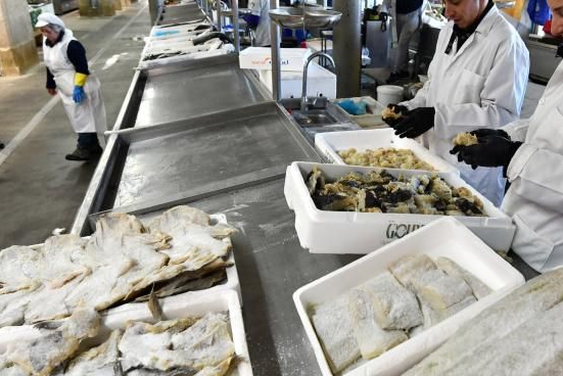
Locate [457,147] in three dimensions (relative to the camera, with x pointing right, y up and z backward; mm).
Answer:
(729, 167, -1917)

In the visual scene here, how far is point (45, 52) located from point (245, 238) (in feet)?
18.7

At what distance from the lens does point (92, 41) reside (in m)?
17.3

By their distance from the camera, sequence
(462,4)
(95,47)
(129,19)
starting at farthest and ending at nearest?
1. (129,19)
2. (95,47)
3. (462,4)

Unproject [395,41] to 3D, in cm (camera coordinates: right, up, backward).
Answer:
(241, 308, -986)

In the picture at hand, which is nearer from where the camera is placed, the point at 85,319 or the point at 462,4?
the point at 85,319

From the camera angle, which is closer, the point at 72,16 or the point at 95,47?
the point at 95,47

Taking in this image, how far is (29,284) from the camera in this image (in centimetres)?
158

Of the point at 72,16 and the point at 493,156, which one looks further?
the point at 72,16

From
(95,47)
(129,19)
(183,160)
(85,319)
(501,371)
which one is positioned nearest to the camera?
(501,371)

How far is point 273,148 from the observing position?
3.01m

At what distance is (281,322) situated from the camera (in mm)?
1386

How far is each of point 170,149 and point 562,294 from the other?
2776 millimetres

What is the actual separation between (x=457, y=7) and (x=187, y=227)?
6.46 feet

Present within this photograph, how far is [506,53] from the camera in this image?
2.56 m

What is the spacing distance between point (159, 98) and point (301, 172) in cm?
351

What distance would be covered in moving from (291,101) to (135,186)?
4.70 ft

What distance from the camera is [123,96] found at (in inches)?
394

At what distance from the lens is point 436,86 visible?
3.05 meters

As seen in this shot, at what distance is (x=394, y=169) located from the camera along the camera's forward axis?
1.95 metres

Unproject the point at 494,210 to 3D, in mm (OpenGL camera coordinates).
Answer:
(760, -83, -1639)

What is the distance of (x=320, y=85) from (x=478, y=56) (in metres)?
1.40

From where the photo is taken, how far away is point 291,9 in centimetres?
322
